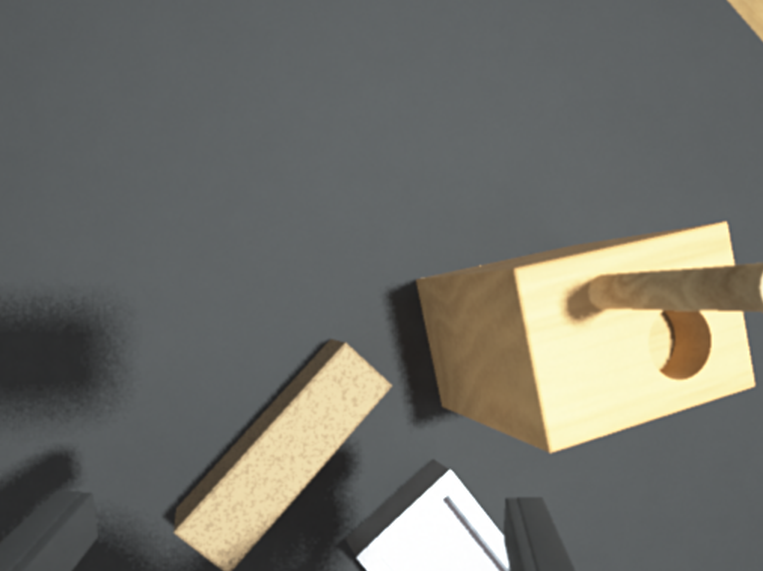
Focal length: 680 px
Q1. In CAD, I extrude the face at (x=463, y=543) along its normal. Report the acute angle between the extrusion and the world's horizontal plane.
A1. roughly 90 degrees

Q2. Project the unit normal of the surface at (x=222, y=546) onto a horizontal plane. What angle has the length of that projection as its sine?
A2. roughly 0 degrees

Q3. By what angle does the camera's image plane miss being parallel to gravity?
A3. roughly 75 degrees

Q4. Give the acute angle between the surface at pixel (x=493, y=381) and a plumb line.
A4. roughly 0 degrees

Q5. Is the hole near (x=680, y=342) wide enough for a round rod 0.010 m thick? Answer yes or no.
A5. yes

